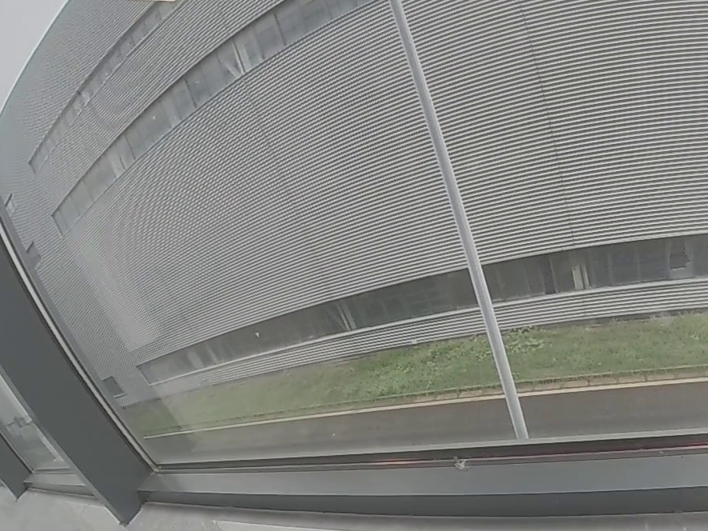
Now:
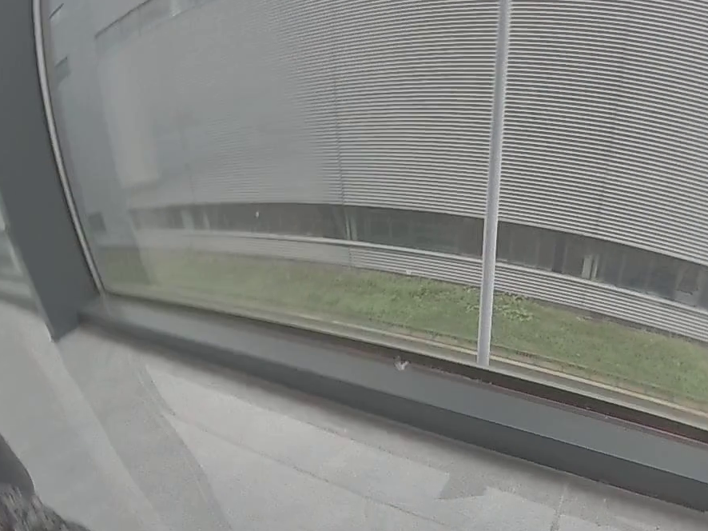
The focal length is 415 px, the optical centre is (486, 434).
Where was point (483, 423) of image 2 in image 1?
[554, 495]
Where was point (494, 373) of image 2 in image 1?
[543, 444]
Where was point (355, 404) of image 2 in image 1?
[431, 512]
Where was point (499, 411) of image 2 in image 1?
[564, 479]
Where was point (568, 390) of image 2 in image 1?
[618, 438]
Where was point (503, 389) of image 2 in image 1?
[560, 456]
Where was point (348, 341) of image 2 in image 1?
[403, 455]
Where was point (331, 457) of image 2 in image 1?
out of view
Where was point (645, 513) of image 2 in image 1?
out of view
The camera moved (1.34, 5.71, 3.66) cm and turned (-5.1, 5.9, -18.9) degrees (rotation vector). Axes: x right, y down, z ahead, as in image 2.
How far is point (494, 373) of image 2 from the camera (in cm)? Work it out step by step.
Match in image 1: (543, 444)
Lens distortion: small
Corrected for the turn = (543, 444) rotated by (5.1, -5.9, 18.9) degrees = (500, 419)
Shift in y = 419 - 373 = 46 px
Pixels from centre = 419 - 434 = -15 px
Depth = (focal length · move down - pixels from centre · move ahead) / shift = (415 · 5.71 - (-15) · 3.66) / 46 = (2369.65 - (-54.9)) / 46 = 2424.55 / 46 = 52.7 cm
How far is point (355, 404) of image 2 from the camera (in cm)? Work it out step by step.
Match in image 1: (431, 512)
Lens distortion: small
Corrected for the turn = (431, 512) rotated by (5.1, -5.9, 18.9) degrees = (372, 447)
Shift in y = 447 - 404 = 43 px
Pixels from centre = 447 - 434 = 13 px
Depth = (focal length · move down - pixels from centre · move ahead) / shift = (415 · 5.71 - 13 · 3.66) / 43 = (2369.65 - 47.58) / 43 = 2322.07 / 43 = 54.0 cm
